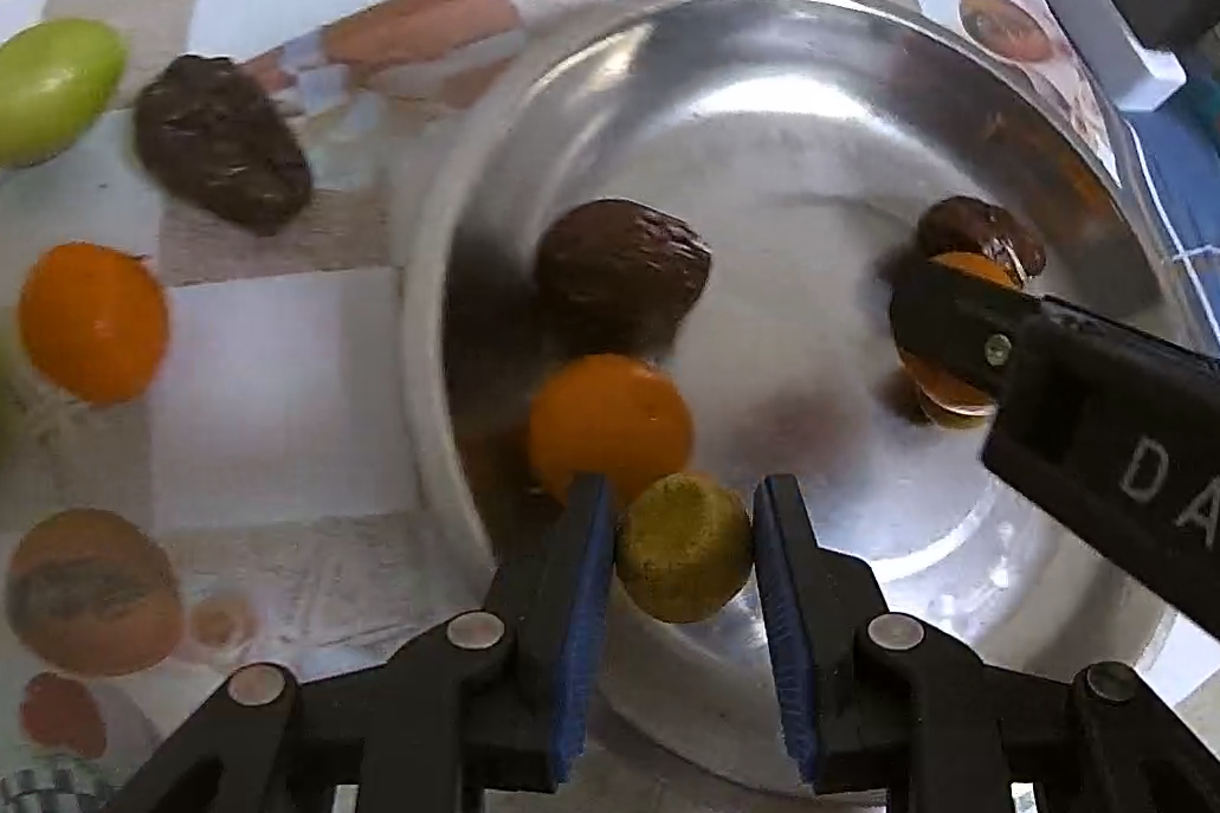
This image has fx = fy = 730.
Operator: Which of the dark brown fruit at column 212, row 139 or the small yellow-green fruit at column 685, row 540 could be slid right, as the camera sees it, without getting any closer to the other?
[A] the dark brown fruit
[B] the small yellow-green fruit
Robot: B
Operator: If the dark brown fruit at column 212, row 139 were dragged vertically to the bottom of the photo, would the bottom-left quarter contain it?
[A] no
[B] yes
Robot: B
Operator: If objects in the photo were listed from top to bottom, which of the orange at column 613, row 417 or the dark brown fruit at column 212, row 139 would come earlier?
[A] the orange
[B] the dark brown fruit
Robot: B
